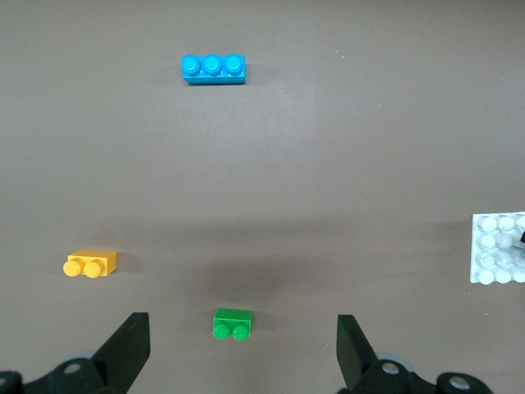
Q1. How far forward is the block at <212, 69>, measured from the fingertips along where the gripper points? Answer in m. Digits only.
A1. 0.317

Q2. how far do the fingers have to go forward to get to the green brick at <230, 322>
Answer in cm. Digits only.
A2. 35.3

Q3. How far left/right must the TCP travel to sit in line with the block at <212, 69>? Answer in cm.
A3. 6.7 left

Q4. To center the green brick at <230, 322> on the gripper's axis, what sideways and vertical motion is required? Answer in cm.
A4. 4.7 left, 17.3 down

